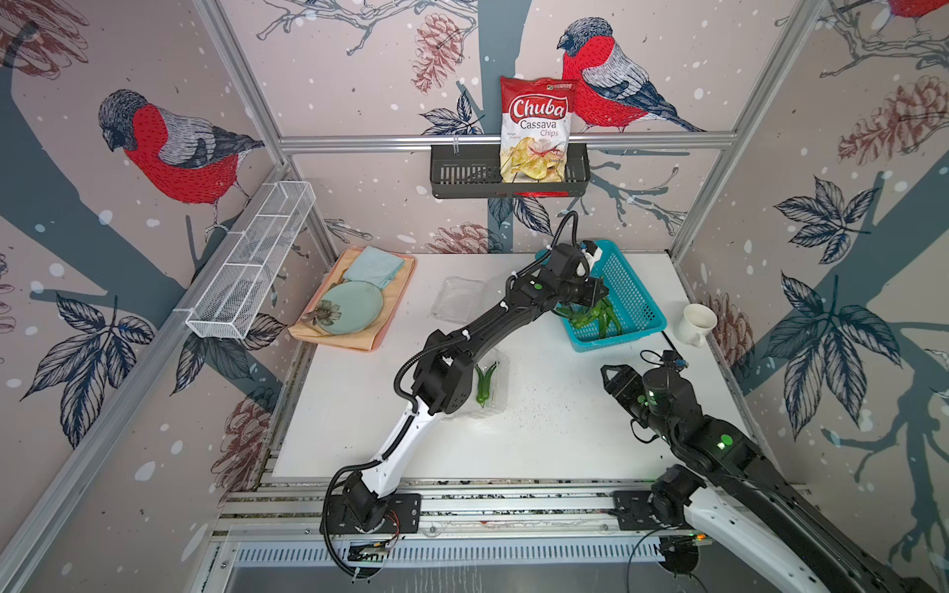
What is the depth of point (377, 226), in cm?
116.8
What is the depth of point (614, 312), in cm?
106.2
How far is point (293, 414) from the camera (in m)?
0.892
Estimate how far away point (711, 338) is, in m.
1.072
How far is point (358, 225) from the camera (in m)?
1.176
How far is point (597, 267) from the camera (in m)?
1.160
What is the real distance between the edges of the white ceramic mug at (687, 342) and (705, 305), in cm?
11.1
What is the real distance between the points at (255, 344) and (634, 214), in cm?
114.2
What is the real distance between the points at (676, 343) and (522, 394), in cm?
46.5
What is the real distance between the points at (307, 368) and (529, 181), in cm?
77.7
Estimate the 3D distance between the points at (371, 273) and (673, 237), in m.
1.016
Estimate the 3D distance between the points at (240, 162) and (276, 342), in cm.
45.7
